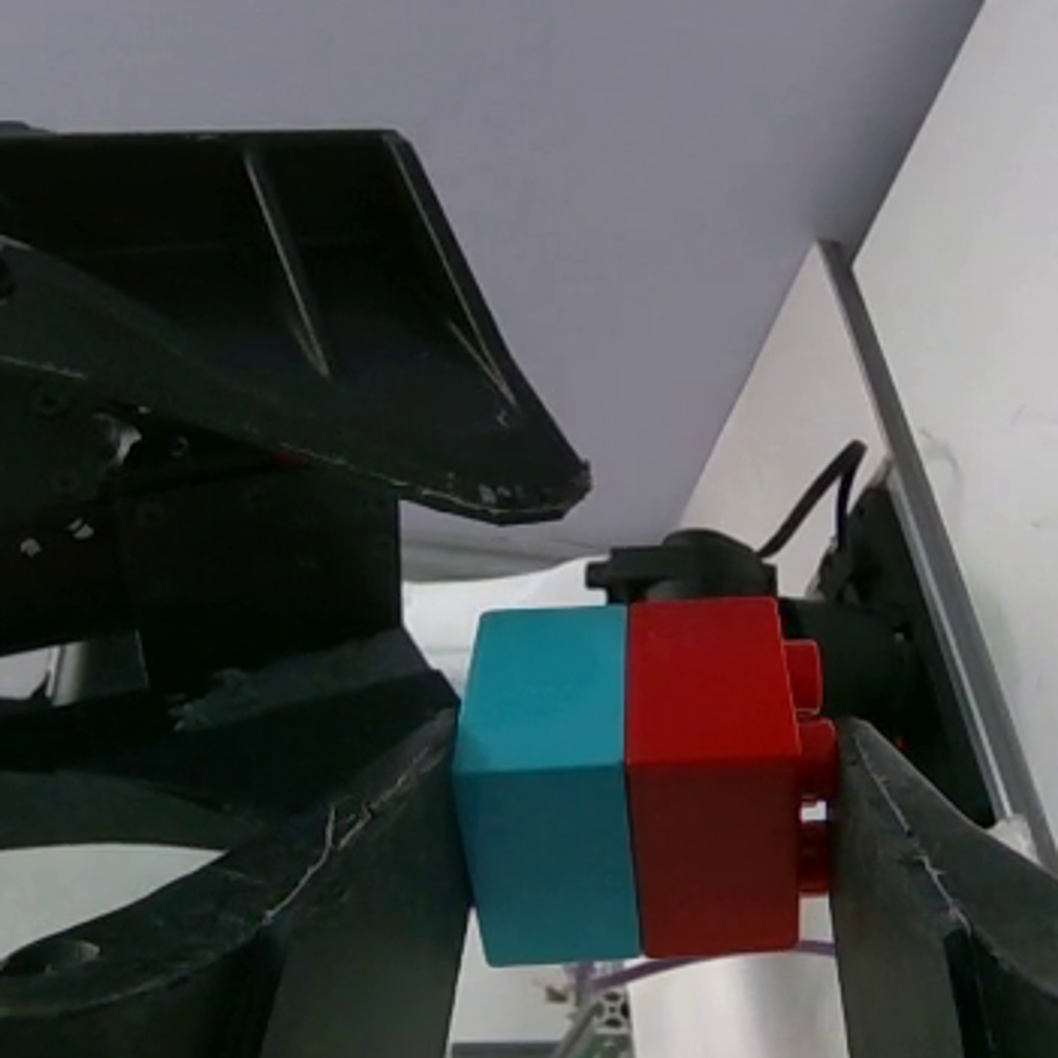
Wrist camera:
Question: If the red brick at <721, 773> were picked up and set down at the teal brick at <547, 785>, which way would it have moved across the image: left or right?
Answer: left

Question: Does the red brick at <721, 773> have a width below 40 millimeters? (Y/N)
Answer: Y

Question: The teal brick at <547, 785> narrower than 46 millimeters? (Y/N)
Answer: Y

